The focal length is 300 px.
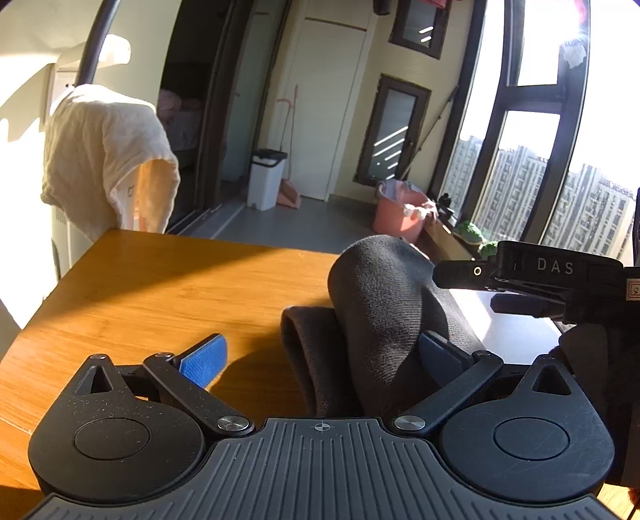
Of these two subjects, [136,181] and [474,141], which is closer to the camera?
[136,181]

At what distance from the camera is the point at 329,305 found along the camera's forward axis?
11.12 inches

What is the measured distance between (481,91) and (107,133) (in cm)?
251.6

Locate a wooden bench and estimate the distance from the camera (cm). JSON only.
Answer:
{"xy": [152, 288], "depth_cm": 23.8}

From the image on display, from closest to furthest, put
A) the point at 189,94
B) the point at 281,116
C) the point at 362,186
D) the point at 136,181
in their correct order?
the point at 136,181 < the point at 189,94 < the point at 281,116 < the point at 362,186

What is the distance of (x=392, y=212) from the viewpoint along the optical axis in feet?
6.44

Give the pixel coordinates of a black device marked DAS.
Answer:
(556, 275)

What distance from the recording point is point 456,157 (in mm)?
2220

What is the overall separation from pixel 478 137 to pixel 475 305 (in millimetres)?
2111

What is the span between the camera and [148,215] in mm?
362

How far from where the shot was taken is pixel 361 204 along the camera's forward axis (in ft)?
8.27

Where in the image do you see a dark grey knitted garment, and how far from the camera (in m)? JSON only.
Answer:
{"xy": [381, 303], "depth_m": 0.162}

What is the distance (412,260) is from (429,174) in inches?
99.81

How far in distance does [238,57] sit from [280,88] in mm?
896

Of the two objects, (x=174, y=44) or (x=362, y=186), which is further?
(x=362, y=186)

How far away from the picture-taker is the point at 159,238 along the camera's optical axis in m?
0.32

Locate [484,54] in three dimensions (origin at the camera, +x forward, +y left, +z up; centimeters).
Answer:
(170.3, -132.5, 169.5)

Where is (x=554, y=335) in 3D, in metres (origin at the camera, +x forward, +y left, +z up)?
(0.324, -0.335, -0.101)

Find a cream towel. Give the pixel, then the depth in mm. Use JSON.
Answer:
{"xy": [108, 159], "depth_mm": 245}

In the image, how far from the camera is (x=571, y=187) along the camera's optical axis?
961 millimetres

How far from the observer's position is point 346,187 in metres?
2.53
